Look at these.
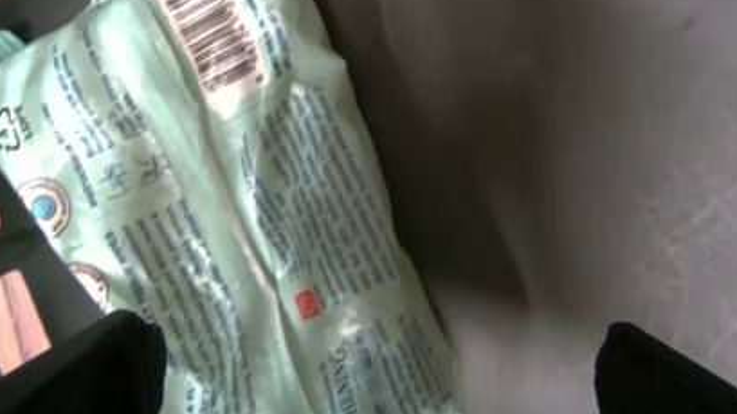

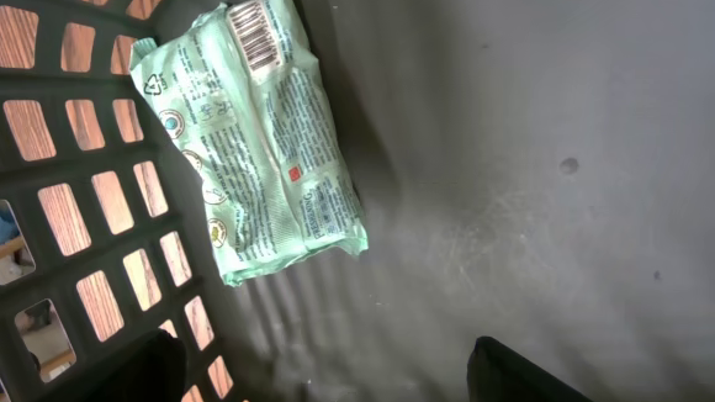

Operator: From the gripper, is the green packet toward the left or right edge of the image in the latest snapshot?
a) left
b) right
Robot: a
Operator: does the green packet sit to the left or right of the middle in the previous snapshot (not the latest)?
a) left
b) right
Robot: a
